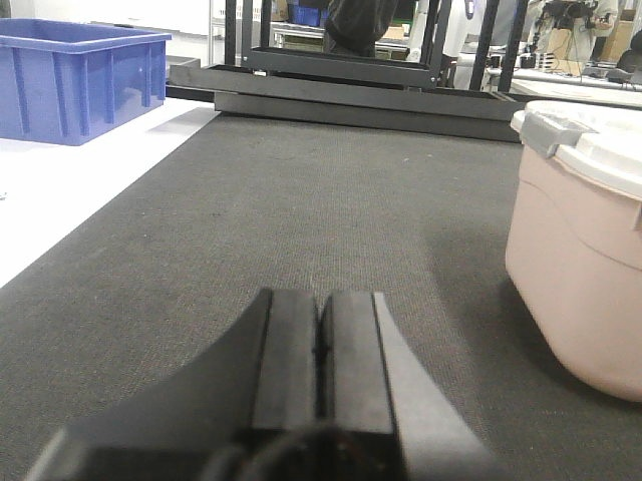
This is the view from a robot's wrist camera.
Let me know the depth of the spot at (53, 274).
404 millimetres
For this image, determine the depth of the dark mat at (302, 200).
609 millimetres
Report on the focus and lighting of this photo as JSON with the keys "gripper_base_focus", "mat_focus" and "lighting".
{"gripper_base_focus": "blurry", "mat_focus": "fairly sharp", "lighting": "bright and even"}
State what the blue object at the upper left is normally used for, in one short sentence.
It is a plastic bin normally used for storing or carrying things.
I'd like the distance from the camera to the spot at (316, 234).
521 millimetres
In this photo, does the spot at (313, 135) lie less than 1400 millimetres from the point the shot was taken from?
yes
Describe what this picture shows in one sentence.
A dark gripper reaches over a dark grey mat, with a pinkish-beige container with a pale lid on the right, a blue plastic bin at the upper left and dark metal framing in the background.
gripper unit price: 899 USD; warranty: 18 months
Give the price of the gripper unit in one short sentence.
The gripper unit costs 899 USD.
